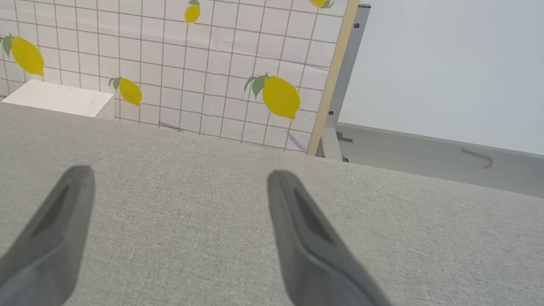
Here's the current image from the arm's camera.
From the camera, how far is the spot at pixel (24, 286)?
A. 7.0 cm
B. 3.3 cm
A.
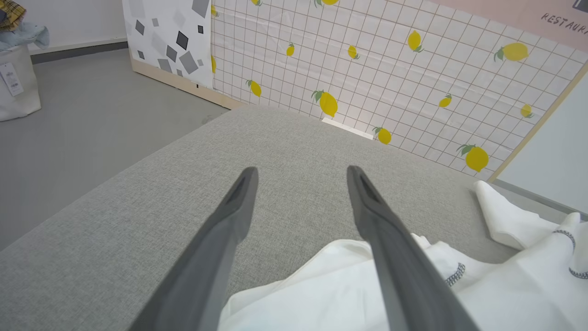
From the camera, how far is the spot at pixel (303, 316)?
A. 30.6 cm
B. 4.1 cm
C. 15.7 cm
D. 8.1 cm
C.
